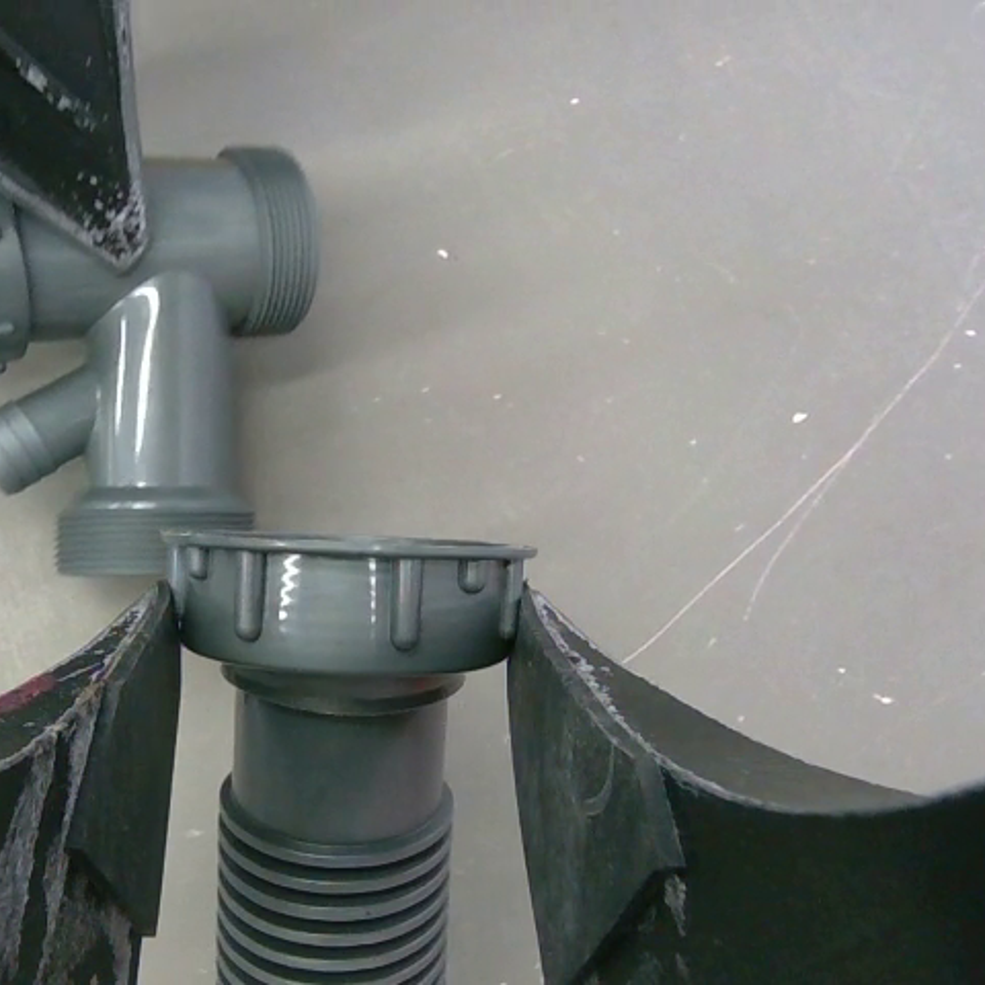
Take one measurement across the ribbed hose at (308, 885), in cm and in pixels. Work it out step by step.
Physical size ≈ 4.0 cm
Opposite edges: (220, 882), (447, 890)
Apparent size = sqrt((447 - 220)^2 + (890 - 882)^2) = 227 px
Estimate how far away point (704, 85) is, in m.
0.374
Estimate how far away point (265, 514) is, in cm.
27.6
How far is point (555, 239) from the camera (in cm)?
33.2
